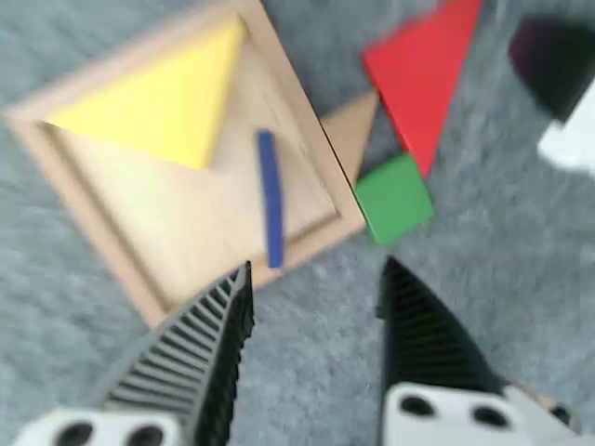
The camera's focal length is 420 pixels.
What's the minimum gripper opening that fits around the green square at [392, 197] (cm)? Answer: 3.5 cm.
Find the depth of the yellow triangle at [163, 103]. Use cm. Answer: 19.0 cm.
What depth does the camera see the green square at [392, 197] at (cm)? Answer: 21.8 cm.
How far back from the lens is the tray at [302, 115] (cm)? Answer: 20.8 cm.
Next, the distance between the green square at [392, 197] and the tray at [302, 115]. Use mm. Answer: 63 mm.
